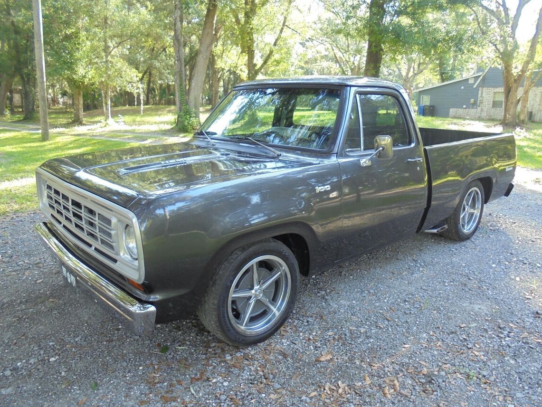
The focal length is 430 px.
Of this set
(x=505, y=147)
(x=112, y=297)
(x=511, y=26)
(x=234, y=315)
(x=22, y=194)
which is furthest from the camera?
(x=511, y=26)

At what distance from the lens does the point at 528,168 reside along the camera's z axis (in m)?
10.6

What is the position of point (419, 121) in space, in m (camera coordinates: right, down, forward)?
(9.57, -5.26, 28.05)

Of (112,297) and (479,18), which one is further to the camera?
(479,18)

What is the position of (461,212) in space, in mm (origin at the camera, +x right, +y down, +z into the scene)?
(2249, 101, 5154)

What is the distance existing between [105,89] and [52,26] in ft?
15.4

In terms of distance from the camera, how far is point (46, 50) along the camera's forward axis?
19.7m

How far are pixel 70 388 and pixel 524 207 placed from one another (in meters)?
6.96

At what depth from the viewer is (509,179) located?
225 inches

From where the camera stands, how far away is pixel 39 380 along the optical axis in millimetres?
2732

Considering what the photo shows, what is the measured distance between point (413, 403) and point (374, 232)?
1568mm

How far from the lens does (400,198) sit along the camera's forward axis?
4.01 metres

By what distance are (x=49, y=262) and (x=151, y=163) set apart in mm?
1980

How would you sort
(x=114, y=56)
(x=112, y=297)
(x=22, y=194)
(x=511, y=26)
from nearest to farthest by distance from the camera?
(x=112, y=297), (x=22, y=194), (x=511, y=26), (x=114, y=56)

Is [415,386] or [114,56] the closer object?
[415,386]

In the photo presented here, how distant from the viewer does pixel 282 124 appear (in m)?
3.94

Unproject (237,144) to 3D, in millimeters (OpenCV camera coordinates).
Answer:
(-308, -537, 3962)

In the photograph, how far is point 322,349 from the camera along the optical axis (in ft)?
10.3

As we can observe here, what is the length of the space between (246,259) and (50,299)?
1.97m

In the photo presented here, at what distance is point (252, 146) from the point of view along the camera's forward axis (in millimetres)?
3843

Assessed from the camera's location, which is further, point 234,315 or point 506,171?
point 506,171

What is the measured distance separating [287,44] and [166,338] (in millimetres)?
22392

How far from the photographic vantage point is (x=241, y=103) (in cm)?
432
